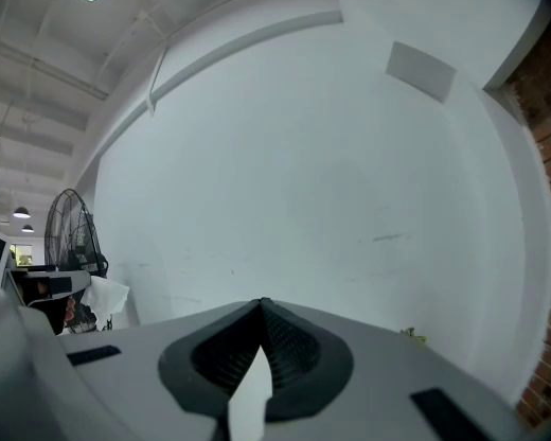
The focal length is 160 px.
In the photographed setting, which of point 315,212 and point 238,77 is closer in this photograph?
point 315,212

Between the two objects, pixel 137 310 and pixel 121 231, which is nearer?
pixel 137 310

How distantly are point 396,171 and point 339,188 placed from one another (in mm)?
174

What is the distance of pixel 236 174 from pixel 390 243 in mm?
506

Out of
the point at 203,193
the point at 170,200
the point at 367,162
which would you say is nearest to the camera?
the point at 367,162

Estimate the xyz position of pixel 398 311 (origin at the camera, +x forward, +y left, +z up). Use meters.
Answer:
(0.348, -0.339, -0.245)

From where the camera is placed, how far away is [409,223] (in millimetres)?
366

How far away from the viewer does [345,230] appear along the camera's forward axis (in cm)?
41.4

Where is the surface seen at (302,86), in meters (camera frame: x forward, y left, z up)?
(0.480, -0.106, 0.485)

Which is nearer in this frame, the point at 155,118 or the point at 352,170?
the point at 352,170

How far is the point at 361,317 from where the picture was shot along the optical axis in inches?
14.80

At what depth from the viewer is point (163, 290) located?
22.77 inches

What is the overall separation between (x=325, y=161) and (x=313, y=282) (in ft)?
1.13

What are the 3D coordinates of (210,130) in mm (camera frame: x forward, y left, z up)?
(577, 264, 370)

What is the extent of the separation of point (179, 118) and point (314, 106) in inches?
26.00

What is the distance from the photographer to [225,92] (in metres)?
0.58

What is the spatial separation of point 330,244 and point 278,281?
0.18m

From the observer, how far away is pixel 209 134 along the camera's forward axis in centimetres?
57.6

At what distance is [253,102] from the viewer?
1.740 ft

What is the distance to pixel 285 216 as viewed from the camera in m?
0.46

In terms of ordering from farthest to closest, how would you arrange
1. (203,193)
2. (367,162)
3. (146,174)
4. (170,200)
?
(146,174) > (170,200) > (203,193) > (367,162)

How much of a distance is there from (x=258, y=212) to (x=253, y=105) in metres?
0.42

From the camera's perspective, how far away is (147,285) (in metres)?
0.61
